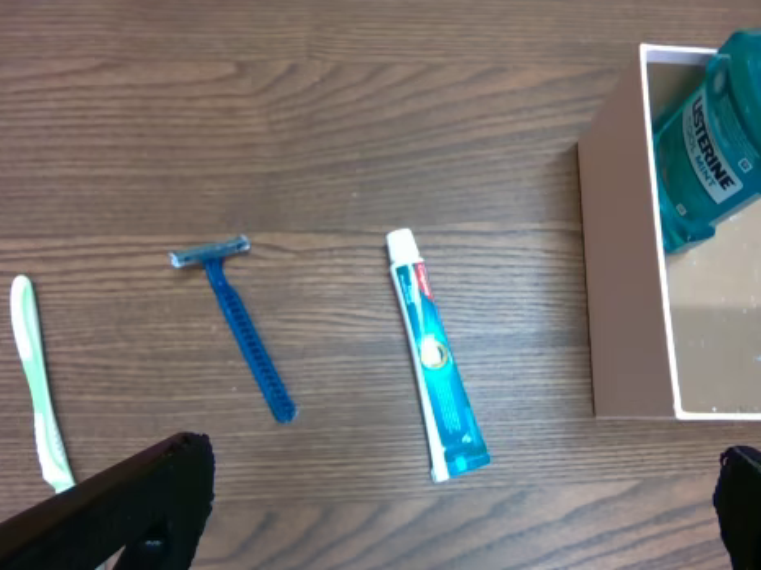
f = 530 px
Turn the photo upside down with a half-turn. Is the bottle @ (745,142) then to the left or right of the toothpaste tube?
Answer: left
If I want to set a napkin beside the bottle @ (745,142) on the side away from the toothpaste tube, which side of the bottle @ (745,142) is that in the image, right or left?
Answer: right
